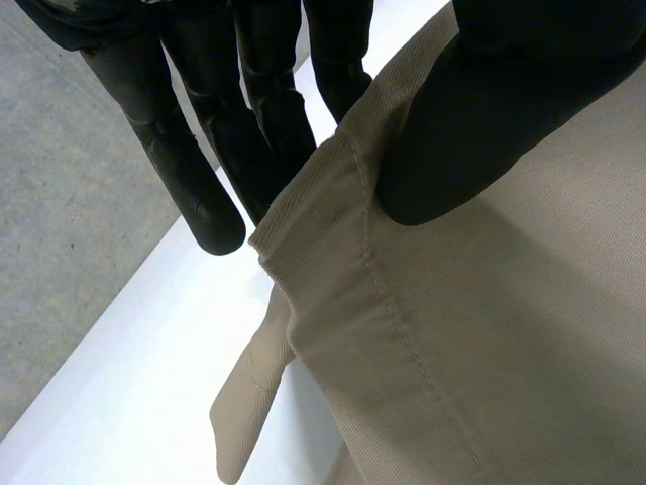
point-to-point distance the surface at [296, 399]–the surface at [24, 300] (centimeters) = 54.1
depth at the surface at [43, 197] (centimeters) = 57.7
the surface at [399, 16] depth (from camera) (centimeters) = 56.3
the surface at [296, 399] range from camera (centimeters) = 24.5
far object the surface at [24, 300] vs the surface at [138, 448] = surface at [24, 300]
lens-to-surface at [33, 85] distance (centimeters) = 55.4
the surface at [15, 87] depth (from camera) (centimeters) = 54.4
